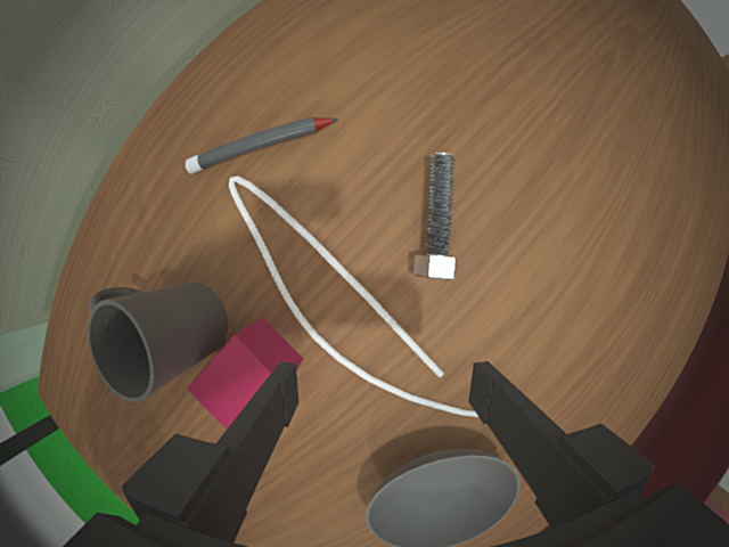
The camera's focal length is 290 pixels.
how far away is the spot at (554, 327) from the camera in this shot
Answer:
The distance between the lens and the spot at (554, 327) is 23.8 cm.
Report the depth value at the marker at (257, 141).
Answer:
The distance between the lens and the marker at (257, 141) is 21.5 cm.
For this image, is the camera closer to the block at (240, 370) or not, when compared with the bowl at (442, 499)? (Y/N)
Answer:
Y
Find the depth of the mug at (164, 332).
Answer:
The mug at (164, 332) has a depth from the camera of 15.2 cm.
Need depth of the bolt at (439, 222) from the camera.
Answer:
The camera depth at the bolt at (439, 222) is 21.0 cm.
